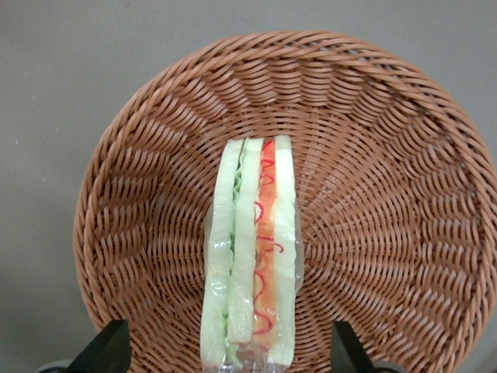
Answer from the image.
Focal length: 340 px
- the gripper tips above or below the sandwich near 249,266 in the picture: below
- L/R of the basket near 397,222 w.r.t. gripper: right
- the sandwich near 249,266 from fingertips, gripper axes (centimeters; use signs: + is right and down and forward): 0.7, -2.3, 2.2
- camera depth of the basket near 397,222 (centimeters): 26.8
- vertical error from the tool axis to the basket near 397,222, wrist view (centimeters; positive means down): -3.0
